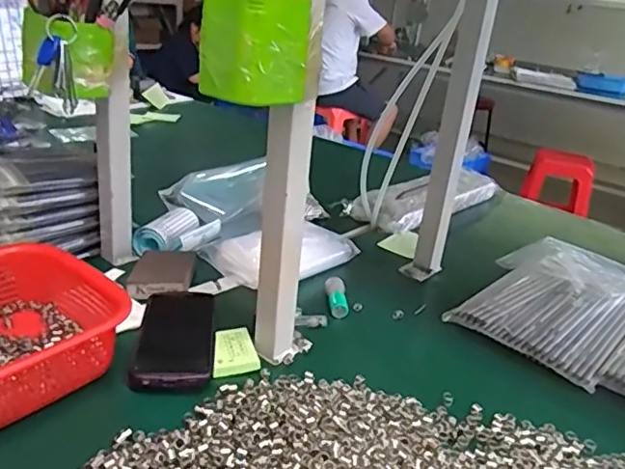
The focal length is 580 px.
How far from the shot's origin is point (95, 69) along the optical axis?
0.661m

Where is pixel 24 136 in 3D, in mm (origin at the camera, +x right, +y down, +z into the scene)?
(-416, -141, 844)

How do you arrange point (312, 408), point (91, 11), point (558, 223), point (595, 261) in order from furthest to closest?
point (558, 223) → point (595, 261) → point (91, 11) → point (312, 408)

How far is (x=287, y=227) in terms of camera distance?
57.3cm

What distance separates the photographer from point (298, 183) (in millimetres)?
558

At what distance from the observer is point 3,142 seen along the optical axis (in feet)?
2.696

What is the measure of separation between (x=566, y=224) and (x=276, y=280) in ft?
2.600

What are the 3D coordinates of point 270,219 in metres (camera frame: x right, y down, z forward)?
(-0.041, -0.015, 0.570)

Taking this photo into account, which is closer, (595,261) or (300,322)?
(300,322)

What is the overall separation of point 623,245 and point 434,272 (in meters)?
0.474

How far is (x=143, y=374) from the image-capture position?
0.557 m

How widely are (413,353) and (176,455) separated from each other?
0.311m

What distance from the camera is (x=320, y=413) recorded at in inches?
20.70

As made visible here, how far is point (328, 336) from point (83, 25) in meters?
0.436

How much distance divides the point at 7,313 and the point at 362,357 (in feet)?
1.295

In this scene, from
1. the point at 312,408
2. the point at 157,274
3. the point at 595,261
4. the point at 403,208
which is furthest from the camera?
the point at 403,208

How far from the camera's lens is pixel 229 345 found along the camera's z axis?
0.624 metres

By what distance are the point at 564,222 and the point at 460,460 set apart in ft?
2.626

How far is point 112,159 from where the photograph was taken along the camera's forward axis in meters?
0.753

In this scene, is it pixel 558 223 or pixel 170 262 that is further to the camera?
pixel 558 223

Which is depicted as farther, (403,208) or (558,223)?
(558,223)

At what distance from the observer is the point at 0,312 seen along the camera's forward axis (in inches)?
25.06

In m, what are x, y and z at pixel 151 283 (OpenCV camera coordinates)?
(-0.199, 0.060, 0.722)
